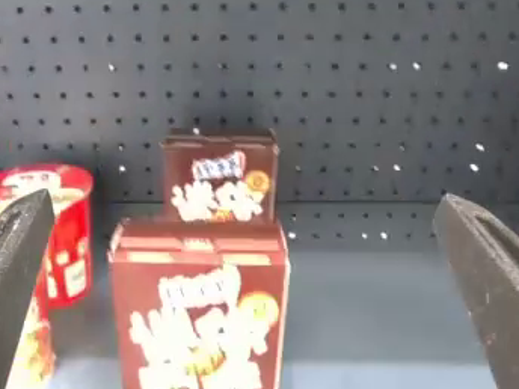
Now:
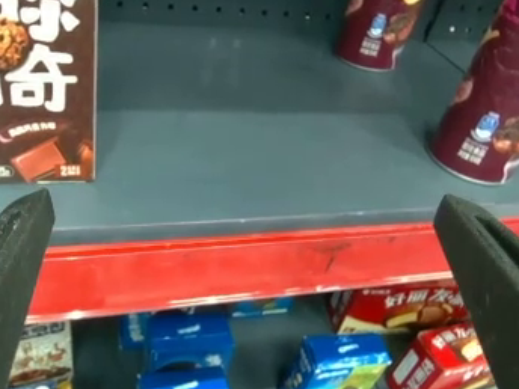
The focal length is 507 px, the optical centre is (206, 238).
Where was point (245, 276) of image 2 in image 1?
out of view
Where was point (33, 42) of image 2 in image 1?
[229, 361]
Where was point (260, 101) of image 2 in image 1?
[433, 349]
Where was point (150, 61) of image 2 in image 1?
[320, 298]
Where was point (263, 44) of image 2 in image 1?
[433, 271]
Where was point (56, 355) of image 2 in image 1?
out of view
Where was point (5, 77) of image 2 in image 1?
[202, 383]
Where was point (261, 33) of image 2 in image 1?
[431, 257]
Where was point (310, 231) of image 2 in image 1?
out of view
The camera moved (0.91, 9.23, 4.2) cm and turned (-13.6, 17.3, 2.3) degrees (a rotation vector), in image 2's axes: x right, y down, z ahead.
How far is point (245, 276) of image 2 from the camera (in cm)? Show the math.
Same point in image 1: out of view, so can't triangulate
Depth by eye ≈ 30.0 cm
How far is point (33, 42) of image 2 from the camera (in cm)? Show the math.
Same point in image 1: (229, 361)
Lens distortion: small
Corrected for the turn = (229, 361) rotated by (13.6, -17.3, -2.3) degrees = (76, 241)
Parallax in y = 241 - 42 = 199 px
Pixels from centre = 241 - 238 = 3 px
Depth = (focal length · move down - pixels from centre · move ahead) / parallax = (507 · 9.23 - 3 · 4.2) / 199 = (4679.61 - 12.6) / 199 = 4667.01 / 199 = 23.5 cm
